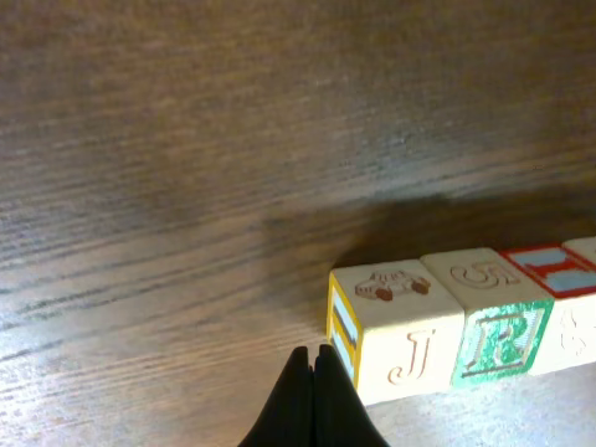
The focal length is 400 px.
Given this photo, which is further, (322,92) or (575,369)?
(575,369)

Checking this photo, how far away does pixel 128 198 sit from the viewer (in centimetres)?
10.6

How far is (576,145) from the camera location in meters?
0.13

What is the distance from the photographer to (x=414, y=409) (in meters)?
0.17

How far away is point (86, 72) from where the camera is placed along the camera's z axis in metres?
0.09

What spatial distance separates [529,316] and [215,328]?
9.5 cm

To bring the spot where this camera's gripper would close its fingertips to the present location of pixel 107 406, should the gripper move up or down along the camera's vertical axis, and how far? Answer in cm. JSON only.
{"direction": "down", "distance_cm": 2.6}

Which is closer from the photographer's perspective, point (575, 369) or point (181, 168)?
point (181, 168)

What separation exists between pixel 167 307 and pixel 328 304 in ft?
0.17

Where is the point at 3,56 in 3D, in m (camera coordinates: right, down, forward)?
(-0.062, -0.035, 0.088)

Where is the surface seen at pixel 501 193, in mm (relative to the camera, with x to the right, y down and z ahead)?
(67, -10, 130)

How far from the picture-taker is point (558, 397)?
19.2 centimetres

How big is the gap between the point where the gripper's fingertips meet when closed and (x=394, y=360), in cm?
2.7

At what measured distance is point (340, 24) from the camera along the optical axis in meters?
0.10

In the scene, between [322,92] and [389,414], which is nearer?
[322,92]

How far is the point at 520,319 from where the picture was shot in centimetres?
11.3

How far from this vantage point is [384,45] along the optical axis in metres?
0.10

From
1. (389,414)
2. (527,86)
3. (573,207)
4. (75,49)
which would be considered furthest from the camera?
(389,414)

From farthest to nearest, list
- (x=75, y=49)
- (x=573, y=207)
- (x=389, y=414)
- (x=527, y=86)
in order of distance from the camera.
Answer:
(x=389, y=414), (x=573, y=207), (x=527, y=86), (x=75, y=49)

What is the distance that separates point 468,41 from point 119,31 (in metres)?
0.09

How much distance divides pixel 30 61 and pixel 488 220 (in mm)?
135

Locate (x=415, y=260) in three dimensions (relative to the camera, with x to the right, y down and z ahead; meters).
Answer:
(0.039, 0.012, 0.131)

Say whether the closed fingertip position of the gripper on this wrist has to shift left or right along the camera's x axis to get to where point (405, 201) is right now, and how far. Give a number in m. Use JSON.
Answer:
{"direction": "right", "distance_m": 0.030}

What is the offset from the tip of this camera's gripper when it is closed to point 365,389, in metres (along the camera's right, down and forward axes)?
(0.015, 0.012, 0.016)

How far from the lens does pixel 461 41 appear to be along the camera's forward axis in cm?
10.5

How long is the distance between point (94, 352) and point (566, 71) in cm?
16.5

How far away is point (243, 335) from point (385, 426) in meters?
0.08
